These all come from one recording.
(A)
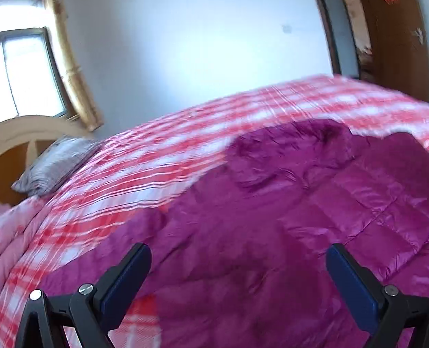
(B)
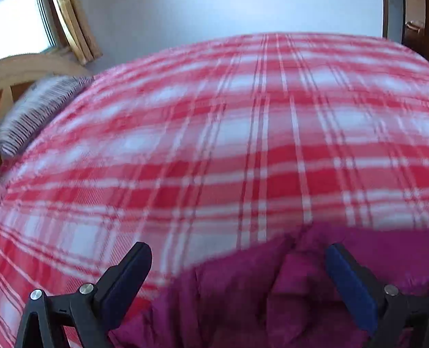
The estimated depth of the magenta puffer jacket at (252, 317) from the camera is 11.5 cm.
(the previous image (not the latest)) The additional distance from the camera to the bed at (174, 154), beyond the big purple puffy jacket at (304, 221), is 40.1 cm.
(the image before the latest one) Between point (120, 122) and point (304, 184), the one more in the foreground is point (304, 184).
